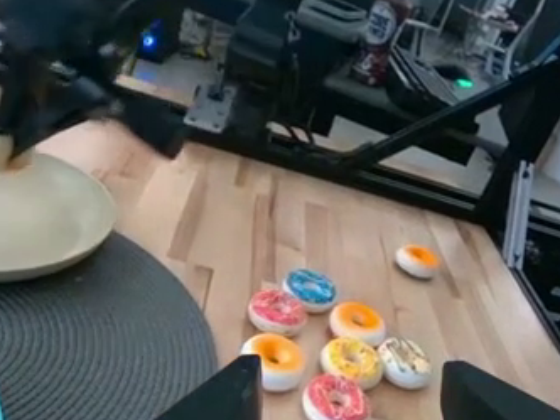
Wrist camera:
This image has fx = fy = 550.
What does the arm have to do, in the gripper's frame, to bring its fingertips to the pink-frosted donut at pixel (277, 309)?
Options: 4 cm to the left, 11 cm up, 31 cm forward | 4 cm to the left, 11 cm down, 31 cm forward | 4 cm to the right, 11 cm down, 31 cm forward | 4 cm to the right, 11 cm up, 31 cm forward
4 cm to the left, 11 cm down, 31 cm forward
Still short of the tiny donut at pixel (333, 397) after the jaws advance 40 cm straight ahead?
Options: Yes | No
No
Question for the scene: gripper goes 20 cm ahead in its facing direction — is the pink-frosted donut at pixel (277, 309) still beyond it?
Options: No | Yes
Yes
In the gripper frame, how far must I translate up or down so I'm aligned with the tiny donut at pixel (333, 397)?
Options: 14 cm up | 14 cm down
14 cm down
